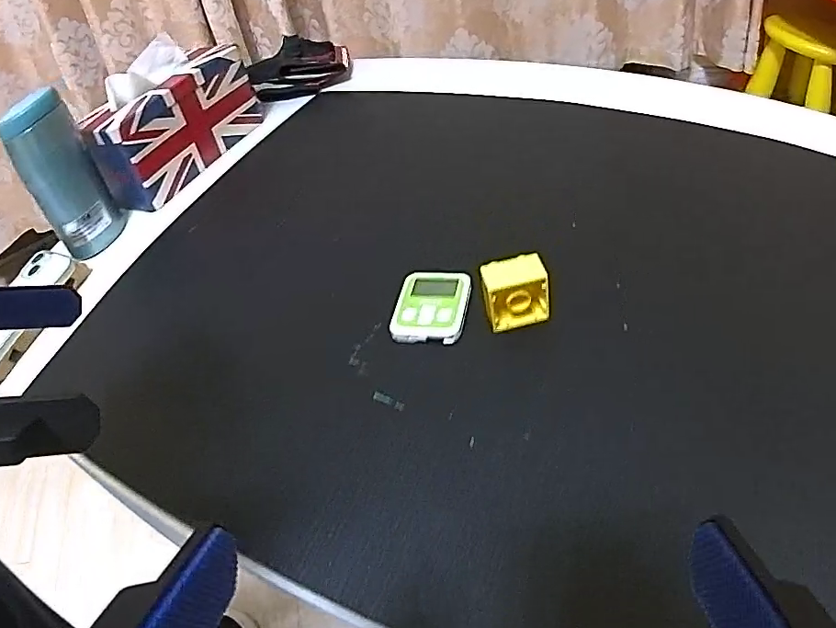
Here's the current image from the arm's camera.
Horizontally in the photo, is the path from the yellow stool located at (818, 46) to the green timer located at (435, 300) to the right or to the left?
left

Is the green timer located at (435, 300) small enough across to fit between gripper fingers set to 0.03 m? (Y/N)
N

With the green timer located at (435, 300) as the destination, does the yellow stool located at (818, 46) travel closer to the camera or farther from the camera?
closer

